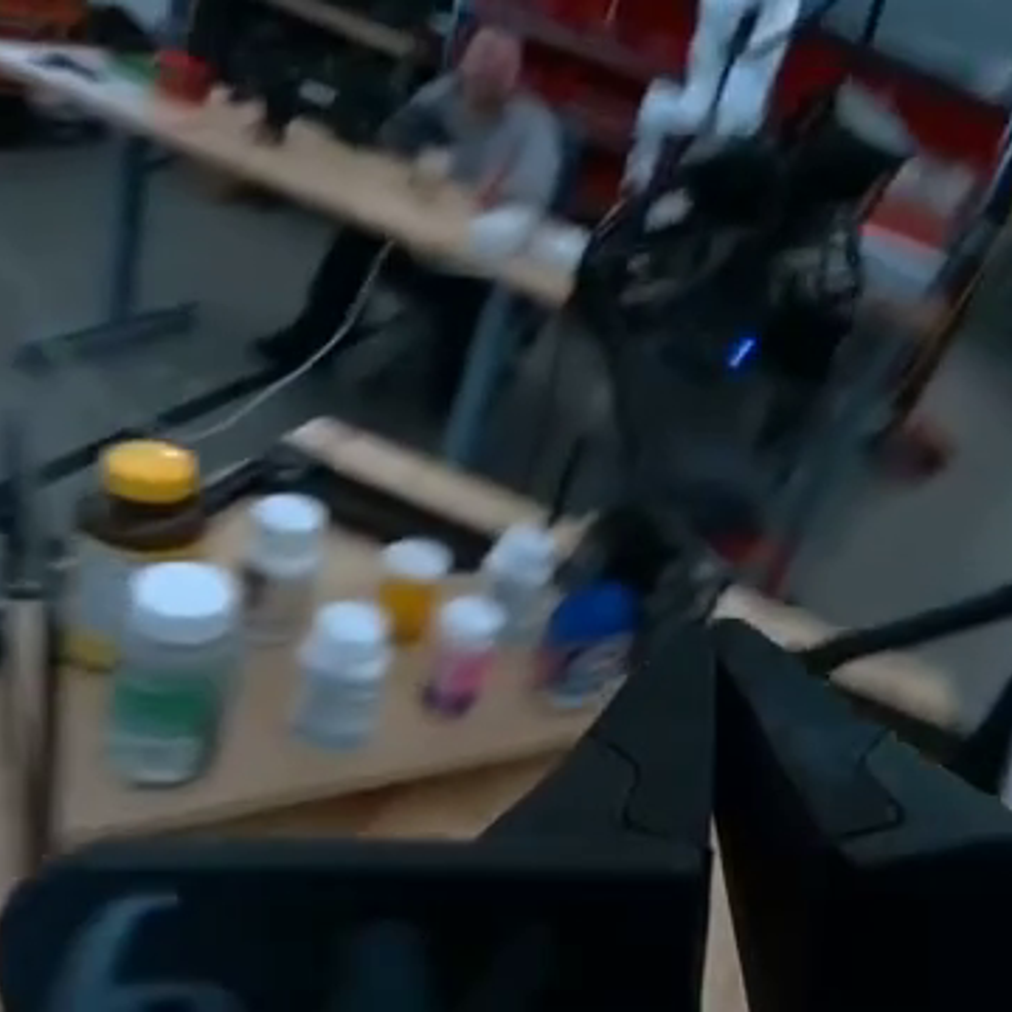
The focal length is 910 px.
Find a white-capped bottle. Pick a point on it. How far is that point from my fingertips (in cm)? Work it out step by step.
Where the fingertips would meet: at (717, 674), depth ≈ 11.0 cm
White-capped bottle: at (341, 656), depth ≈ 53.7 cm
Ahead = object depth - fingertip depth = 53.7 - 11.0 = 42.7 cm
Right of the fingertips ≈ -18.2 cm
Down from the fingertips ≈ 6.4 cm
Straight-line distance = sqrt(ahead^2 + right^2 + down^2) = sqrt(42.7^2 + (-18.2)^2 + 6.4^2) = 46.9 cm
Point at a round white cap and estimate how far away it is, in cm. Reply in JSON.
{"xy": [473, 619], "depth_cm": 60.6}
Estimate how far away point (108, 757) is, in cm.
51.2
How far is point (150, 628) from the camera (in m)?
0.457
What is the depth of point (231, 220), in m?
4.289
